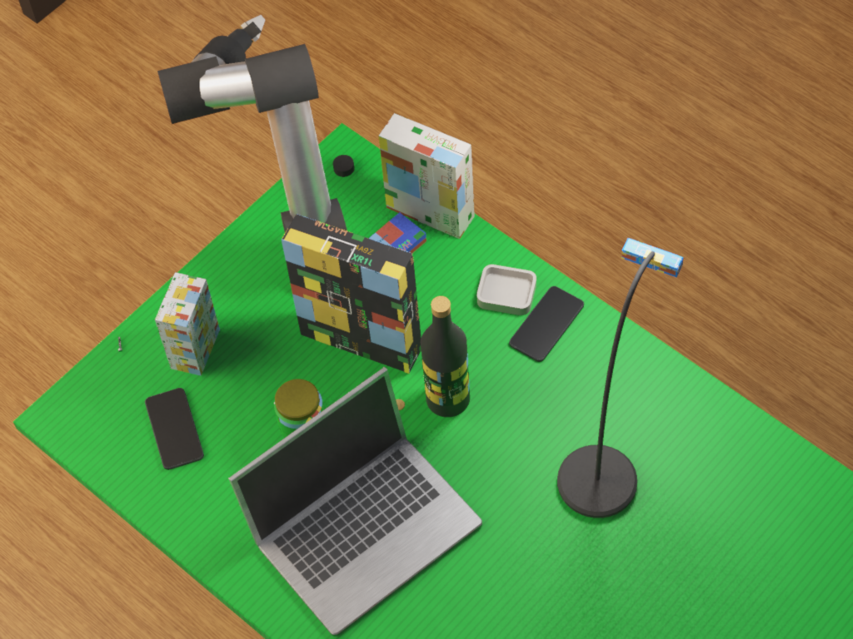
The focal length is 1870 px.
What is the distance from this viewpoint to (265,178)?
4.501 metres

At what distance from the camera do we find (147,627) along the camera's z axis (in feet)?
12.790

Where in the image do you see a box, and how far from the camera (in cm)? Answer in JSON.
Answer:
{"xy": [353, 292], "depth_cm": 307.9}

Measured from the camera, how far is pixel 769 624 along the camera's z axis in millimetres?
2960

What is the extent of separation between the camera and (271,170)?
4.512m

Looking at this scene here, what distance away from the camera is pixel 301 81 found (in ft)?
9.953

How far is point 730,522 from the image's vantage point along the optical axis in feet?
10.027

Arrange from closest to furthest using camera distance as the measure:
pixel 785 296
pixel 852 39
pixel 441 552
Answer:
pixel 441 552 → pixel 785 296 → pixel 852 39

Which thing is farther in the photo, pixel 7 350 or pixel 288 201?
pixel 7 350

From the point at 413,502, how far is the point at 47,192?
178.4cm

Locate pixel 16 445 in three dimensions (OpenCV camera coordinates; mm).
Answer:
(-910, 280, 4144)

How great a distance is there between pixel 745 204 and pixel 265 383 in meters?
1.594

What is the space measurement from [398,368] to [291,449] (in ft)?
1.099

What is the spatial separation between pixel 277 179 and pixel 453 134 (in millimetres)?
441

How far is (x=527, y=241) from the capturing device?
4367 mm

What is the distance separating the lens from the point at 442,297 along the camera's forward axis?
9.703 ft

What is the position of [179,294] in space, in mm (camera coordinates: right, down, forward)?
(-416, -43, 3151)
